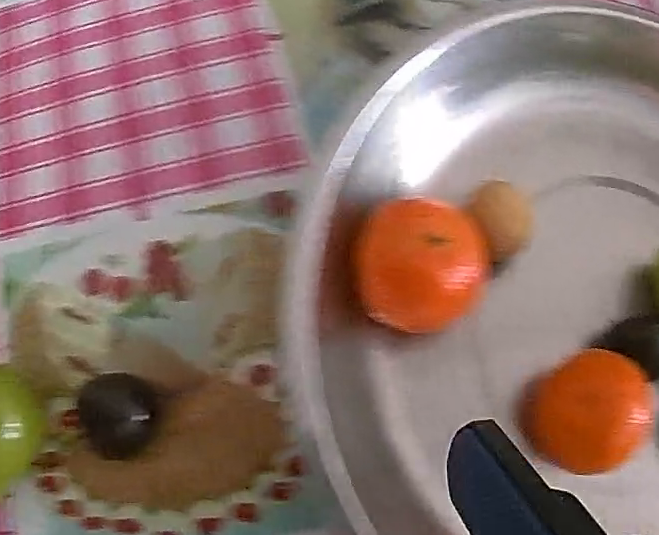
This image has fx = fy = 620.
Work out which of pixel (516, 4) and pixel (579, 415) is closer to the camera. pixel (579, 415)
Camera-to-pixel (343, 346) range? Give it in centimetres. approx. 18.0 cm
I'd like to know which is nearer the camera: pixel (558, 409) or pixel (24, 321). pixel (558, 409)
Find the depth of pixel (95, 534). Give it in centimetres. approx. 17.5 cm
